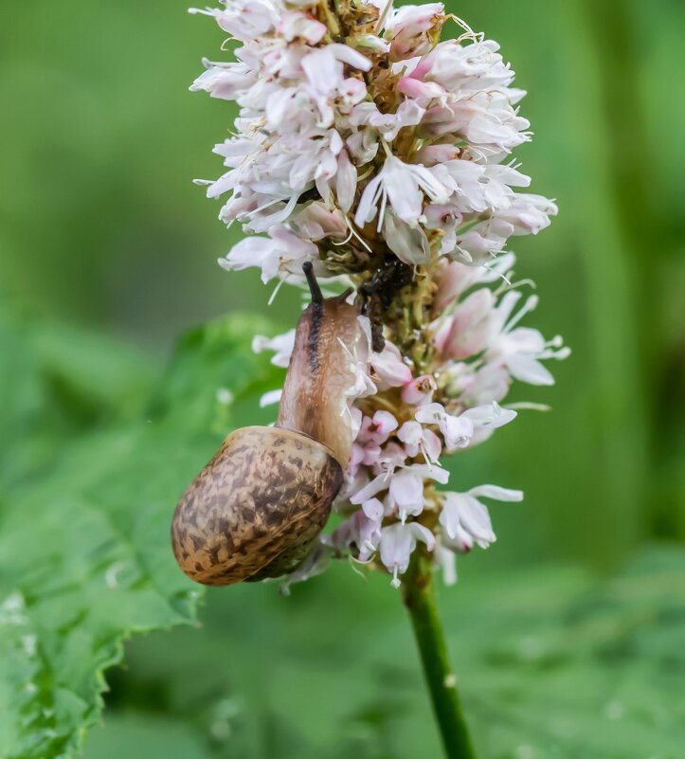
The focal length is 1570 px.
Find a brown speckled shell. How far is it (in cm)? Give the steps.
Pixel: (255, 506)
Edges: (183, 570), (323, 445)
Span in the image = sqrt((323 - 183)**2 + (570 - 445)**2) = 188 px
Physical span ~ 1.1 cm
Depth = focal length * physical span / span in the image = 1570 * 1.1 / 188 = 9.2 cm
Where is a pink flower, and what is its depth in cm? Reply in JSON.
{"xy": [472, 515], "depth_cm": 9.4}
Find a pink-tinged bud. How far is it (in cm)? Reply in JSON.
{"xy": [468, 326], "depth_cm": 9.9}
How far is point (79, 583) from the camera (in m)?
0.110
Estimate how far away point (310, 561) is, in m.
0.097
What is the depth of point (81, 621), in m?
0.106
